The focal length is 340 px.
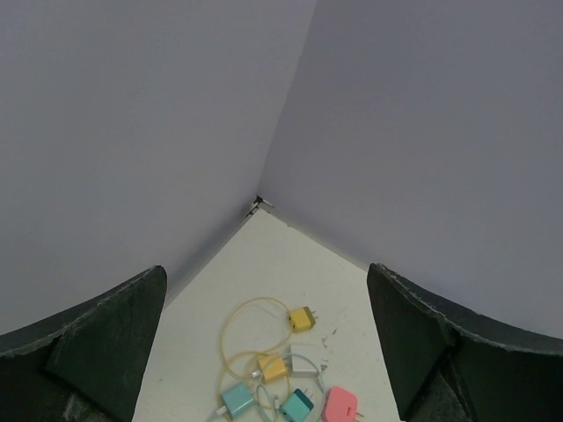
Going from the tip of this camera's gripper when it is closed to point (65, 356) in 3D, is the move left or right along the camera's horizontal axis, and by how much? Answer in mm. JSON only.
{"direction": "left", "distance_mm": 43}

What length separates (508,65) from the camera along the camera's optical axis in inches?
20.96

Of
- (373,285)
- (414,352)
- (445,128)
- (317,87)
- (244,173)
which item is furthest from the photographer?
(244,173)

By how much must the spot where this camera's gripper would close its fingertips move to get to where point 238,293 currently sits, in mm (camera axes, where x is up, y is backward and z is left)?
(-143, -575, 94)

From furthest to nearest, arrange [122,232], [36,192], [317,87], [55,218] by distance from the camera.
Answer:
[317,87] > [122,232] > [55,218] > [36,192]

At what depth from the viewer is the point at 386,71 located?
2.029ft

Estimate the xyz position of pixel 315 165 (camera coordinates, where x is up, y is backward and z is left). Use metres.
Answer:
(0.113, -0.804, -0.066)

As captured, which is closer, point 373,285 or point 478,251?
point 373,285

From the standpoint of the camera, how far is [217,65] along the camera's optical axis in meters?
0.450

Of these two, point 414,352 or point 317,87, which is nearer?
point 414,352

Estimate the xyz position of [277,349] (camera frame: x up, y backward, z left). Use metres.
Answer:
(-0.262, -0.661, 0.019)

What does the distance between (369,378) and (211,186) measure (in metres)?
0.485

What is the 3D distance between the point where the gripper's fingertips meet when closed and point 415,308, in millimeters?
68

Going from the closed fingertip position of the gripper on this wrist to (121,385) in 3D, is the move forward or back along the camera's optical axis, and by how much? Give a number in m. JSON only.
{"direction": "back", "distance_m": 0.043}

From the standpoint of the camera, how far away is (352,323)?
74.7 centimetres

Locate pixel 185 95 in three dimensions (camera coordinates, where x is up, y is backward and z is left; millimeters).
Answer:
(147, -424, 127)

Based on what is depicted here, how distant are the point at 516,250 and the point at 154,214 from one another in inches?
27.41

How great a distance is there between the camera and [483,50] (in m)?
0.536

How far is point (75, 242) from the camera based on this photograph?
38.7 cm

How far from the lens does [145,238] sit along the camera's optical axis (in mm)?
525

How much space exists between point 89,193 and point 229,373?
40.5 cm

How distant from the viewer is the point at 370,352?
71.0 centimetres

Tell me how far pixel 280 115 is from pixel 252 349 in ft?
1.629

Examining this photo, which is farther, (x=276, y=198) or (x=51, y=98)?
(x=276, y=198)

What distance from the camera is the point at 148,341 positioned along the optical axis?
5.00 inches

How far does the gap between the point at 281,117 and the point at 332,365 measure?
1.753ft

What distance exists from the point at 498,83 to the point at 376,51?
0.685 ft
